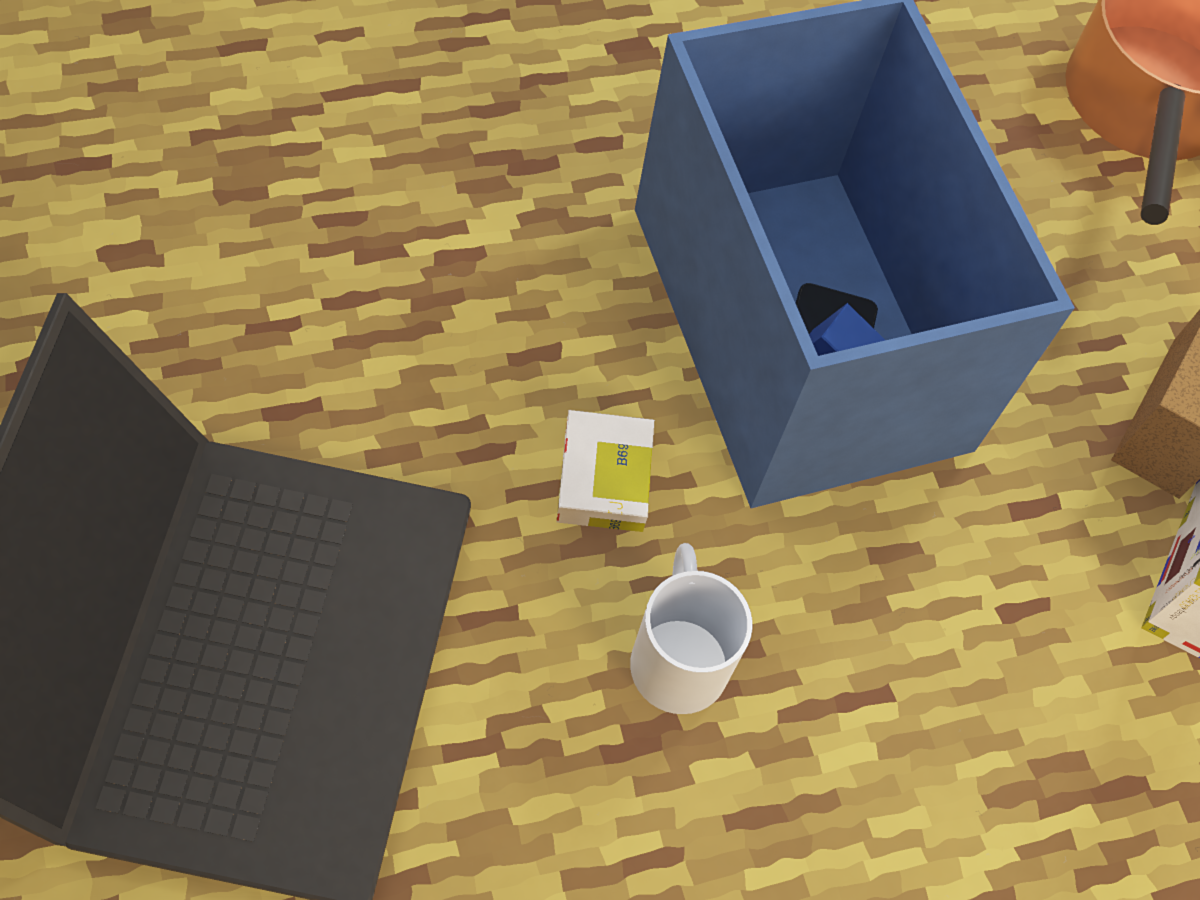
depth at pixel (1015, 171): 1374 millimetres.
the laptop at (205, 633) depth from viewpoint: 1087 millimetres.
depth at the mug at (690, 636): 1131 millimetres.
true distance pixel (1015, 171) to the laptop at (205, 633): 827 millimetres.
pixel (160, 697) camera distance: 1064 millimetres.
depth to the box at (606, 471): 1160 millimetres.
